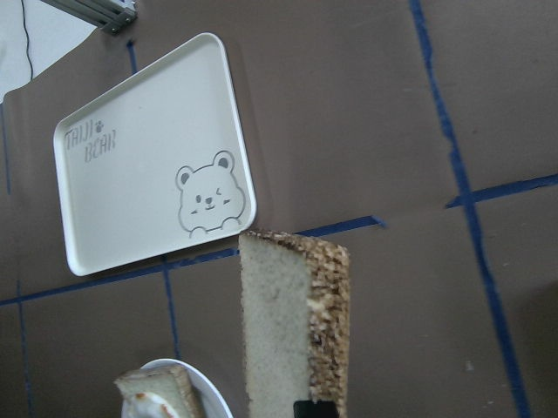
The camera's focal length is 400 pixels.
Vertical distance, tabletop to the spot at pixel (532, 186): 0.0 centimetres.
